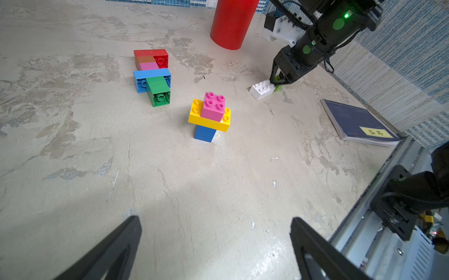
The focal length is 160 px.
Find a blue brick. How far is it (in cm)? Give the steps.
Pixel: (204, 133)
Edges: (195, 131), (213, 136)
Span in pixels = √((213 - 195)² + (136 - 131)²) = 19 px
Real span ≈ 3.1 cm
Distance from the camera = focal length × real span / span in pixels = 160 × 3.1 / 19 = 26.1 cm
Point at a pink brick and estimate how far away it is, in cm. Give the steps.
Pixel: (212, 112)
Edges: (211, 119), (216, 95)
Span in pixels = √((216 - 211)² + (119 - 95)²) = 25 px
Real span ≈ 3.6 cm
Distance from the camera = focal length × real span / span in pixels = 160 × 3.6 / 25 = 23.0 cm
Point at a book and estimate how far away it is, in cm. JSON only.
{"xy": [357, 125], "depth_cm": 42.7}
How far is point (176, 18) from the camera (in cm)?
47.8
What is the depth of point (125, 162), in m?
0.222
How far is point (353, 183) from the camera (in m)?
0.327
